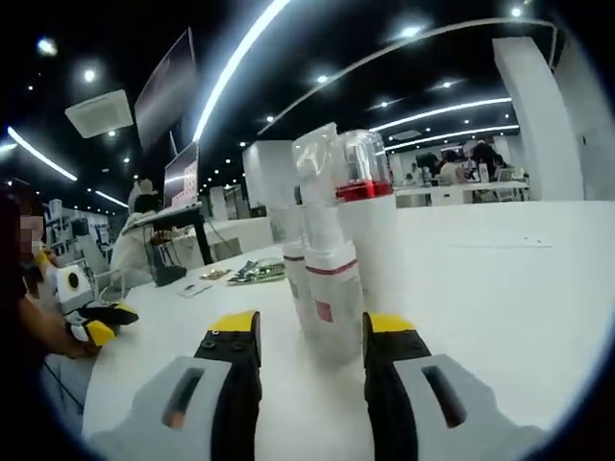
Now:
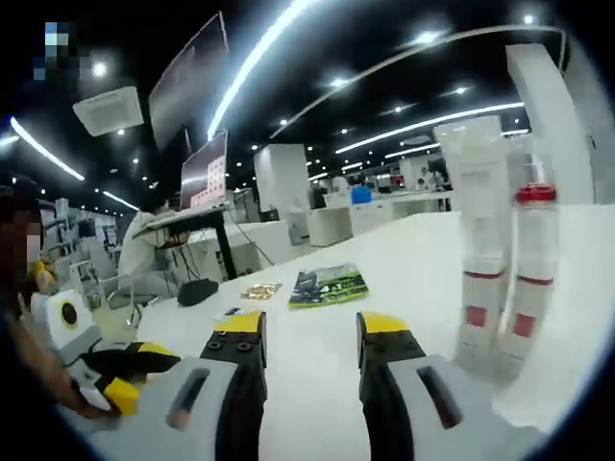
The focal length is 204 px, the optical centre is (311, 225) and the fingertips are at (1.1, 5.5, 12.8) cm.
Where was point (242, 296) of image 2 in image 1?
[201, 278]
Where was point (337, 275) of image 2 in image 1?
[271, 262]
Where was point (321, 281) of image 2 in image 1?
[258, 267]
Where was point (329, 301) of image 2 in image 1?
[256, 281]
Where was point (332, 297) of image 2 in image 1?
[260, 278]
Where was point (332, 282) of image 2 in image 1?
[263, 268]
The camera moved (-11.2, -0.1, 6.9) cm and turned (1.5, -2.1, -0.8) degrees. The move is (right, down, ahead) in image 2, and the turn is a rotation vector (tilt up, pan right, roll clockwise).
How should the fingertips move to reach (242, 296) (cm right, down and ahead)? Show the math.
Match in image 1: (201, 278)
Lens distortion: too large to triangulate
Depth by eye: about 34.0 cm
Right of the camera: about -12.6 cm
Down from the camera: about 12.9 cm
From the fingertips = (right, down, depth) - fingertips = (-12.6, 12.9, 34.0) - (1.1, 5.5, 12.8) = (-13.7, 7.4, 21.2) cm
If I closed now, would that point be between the fingertips? no
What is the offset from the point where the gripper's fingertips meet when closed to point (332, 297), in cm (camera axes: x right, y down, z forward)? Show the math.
Match in image 1: (260, 278)
Lens distortion: too large to triangulate
Depth by eye: about 28.1 cm
Right of the camera: about 3.1 cm
Down from the camera: about 10.4 cm
From the fingertips = (right, down, depth) - fingertips = (3.1, 10.4, 28.1) - (1.1, 5.5, 12.8) = (2.0, 4.9, 15.3) cm
If I closed now, would that point be between the fingertips? no
